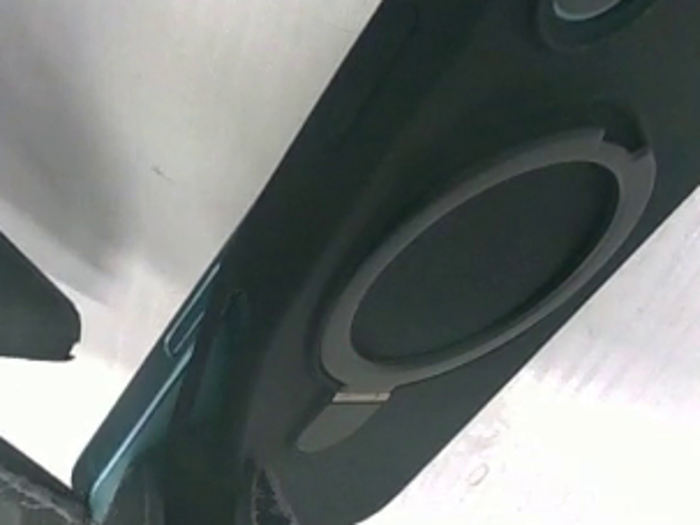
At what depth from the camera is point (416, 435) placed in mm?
171

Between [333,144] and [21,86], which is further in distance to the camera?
[21,86]

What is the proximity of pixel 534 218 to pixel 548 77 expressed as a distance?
0.080ft

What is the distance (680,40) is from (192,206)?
0.098 m

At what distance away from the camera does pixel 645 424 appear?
186mm

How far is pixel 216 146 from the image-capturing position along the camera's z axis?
184mm

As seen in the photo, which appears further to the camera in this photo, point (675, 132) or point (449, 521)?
point (449, 521)

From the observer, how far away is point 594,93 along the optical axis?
0.421ft

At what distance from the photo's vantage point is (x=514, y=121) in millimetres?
123

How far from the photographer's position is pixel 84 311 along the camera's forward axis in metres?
0.200

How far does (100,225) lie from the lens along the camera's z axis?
7.61 inches

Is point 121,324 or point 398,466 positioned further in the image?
point 121,324

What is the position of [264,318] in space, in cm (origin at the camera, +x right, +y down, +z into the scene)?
(-1.2, 0.8, 12.1)

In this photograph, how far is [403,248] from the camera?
0.128 meters

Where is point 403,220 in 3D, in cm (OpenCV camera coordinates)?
(0.7, -0.5, 12.4)

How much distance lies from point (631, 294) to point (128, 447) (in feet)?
0.331

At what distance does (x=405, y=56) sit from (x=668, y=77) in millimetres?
44
